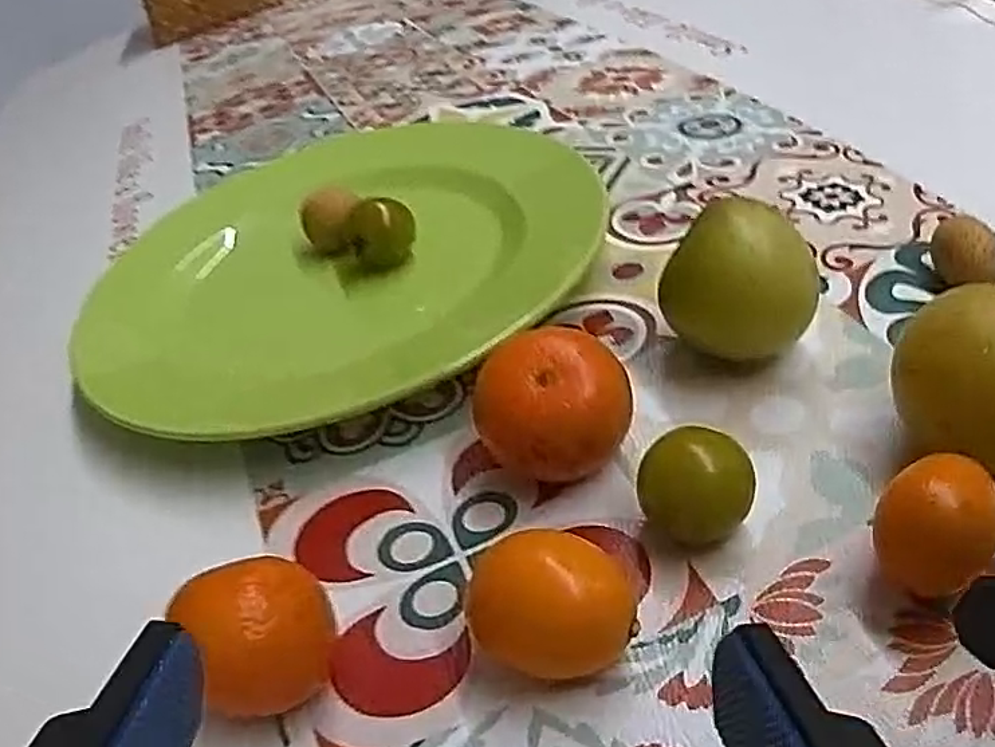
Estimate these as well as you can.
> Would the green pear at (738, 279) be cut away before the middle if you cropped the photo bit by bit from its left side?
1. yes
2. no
2
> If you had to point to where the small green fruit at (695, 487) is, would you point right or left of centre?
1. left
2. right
2
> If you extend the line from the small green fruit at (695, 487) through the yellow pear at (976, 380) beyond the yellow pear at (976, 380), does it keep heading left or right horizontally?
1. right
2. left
1
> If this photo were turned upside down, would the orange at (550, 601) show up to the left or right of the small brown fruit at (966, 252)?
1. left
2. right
2
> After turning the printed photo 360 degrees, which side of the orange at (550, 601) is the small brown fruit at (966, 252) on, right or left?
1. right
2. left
1
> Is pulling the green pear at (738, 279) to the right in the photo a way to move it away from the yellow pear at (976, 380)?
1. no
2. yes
1
